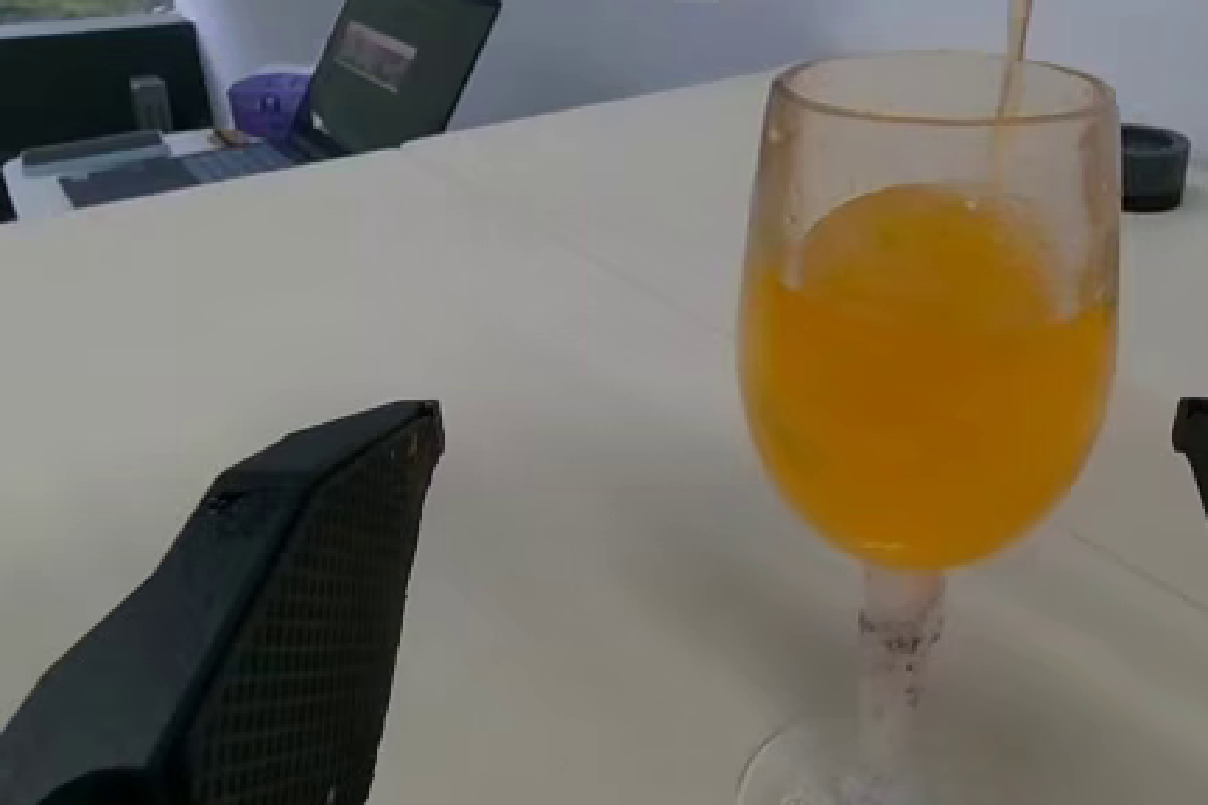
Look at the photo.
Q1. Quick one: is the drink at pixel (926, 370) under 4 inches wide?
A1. Yes.

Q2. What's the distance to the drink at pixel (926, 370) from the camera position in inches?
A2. 7.0 inches.

